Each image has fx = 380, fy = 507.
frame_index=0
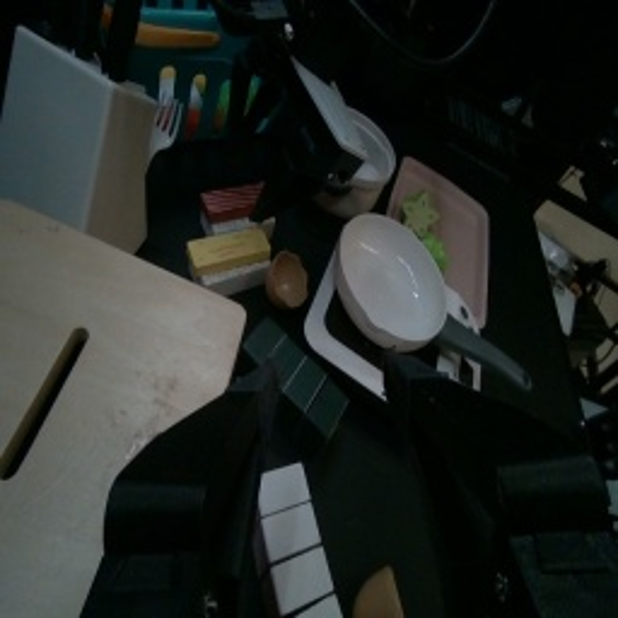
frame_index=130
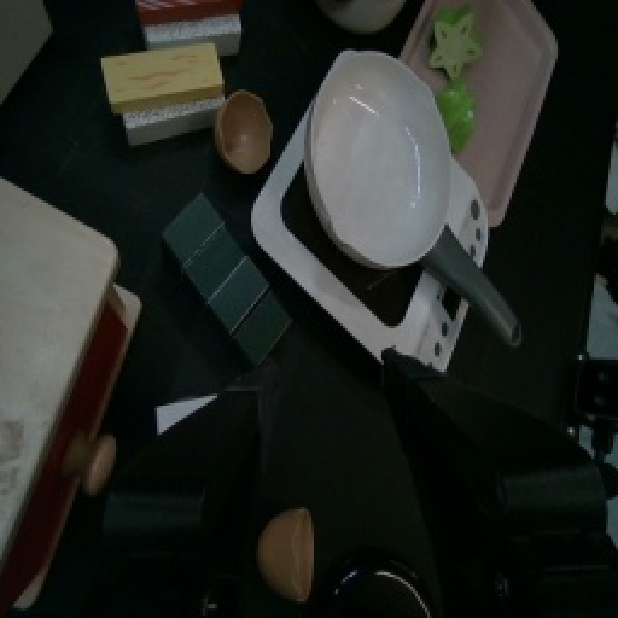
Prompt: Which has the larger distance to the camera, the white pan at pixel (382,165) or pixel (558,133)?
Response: pixel (558,133)

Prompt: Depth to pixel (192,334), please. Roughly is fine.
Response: 10 in

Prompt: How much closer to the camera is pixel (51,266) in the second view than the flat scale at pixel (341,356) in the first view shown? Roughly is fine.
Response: 7 in

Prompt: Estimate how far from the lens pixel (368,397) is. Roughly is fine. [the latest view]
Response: 12 in

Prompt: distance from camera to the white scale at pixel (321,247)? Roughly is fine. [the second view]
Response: 11 in

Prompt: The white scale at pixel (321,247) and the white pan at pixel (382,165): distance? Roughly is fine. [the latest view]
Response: 3 in

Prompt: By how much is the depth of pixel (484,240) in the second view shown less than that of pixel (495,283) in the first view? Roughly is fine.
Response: 8 in

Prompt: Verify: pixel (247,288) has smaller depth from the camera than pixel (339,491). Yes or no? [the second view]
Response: yes

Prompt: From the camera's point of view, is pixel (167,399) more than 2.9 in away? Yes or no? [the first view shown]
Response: yes

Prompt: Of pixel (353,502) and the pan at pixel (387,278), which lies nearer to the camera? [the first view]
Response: pixel (353,502)

